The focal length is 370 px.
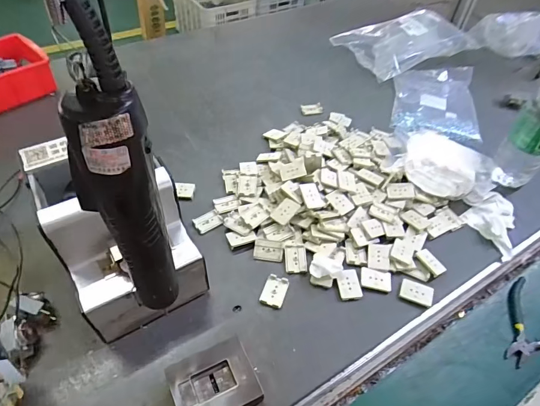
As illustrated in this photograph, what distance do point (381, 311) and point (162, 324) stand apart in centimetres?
25.8

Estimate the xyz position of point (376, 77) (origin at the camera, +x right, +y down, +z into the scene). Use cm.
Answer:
(20.9, -24.7, 72.8)

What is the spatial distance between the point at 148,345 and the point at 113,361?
38 mm

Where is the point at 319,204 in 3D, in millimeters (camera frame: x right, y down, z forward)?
(69, 2, 507)

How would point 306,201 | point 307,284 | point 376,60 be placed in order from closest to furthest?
point 307,284, point 306,201, point 376,60

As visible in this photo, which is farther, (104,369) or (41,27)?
(41,27)

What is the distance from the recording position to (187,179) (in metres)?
0.560

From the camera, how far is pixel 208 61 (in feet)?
2.608

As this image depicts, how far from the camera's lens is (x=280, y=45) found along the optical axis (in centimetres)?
83.9

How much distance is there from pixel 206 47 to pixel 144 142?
71.7cm

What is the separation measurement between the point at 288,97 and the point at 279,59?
0.144 meters

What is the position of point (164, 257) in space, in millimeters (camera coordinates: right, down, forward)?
(-80, 41, 276)

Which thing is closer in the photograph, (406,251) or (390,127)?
(406,251)

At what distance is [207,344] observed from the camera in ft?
1.330

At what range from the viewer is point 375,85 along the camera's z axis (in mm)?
727

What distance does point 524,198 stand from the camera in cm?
64.0

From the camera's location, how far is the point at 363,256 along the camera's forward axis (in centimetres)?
48.1

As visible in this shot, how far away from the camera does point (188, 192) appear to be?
53.9 cm

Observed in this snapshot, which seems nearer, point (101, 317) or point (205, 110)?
point (101, 317)

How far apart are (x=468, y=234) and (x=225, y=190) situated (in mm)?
352

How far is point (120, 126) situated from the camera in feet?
0.581

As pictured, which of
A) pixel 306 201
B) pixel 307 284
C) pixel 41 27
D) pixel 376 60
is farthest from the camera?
pixel 41 27
